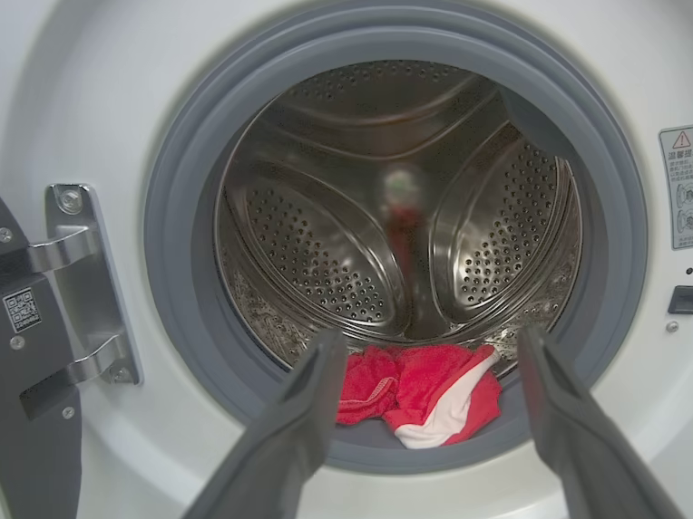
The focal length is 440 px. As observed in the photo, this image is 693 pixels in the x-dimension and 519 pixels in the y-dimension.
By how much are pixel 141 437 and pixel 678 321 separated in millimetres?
423

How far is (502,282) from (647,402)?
0.330m

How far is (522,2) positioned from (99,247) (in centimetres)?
29.3

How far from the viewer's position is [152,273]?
31.6 centimetres

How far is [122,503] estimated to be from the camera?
0.368m

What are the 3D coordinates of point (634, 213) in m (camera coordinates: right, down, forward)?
(0.189, -0.032, 0.264)

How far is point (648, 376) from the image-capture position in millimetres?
303

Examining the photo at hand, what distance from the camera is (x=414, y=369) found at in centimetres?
40.9

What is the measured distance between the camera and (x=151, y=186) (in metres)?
0.296

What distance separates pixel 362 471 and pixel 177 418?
0.153 m

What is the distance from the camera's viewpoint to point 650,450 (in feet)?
1.009

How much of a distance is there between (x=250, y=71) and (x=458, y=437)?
300 millimetres

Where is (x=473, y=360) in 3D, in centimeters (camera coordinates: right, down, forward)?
(11.6, 9.3, 38.5)

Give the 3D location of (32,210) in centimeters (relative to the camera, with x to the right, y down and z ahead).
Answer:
(-18.7, -2.9, 30.1)

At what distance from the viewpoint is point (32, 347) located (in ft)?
0.888

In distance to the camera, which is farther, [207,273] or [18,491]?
[207,273]

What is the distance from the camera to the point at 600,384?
0.313 m

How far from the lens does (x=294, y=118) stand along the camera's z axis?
631mm

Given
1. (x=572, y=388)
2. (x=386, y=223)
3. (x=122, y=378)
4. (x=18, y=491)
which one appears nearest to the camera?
(x=572, y=388)

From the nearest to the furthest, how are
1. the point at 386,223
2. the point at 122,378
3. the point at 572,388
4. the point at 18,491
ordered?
1. the point at 572,388
2. the point at 18,491
3. the point at 122,378
4. the point at 386,223

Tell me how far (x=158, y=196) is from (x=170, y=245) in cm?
3.2

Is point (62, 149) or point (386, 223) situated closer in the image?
point (62, 149)
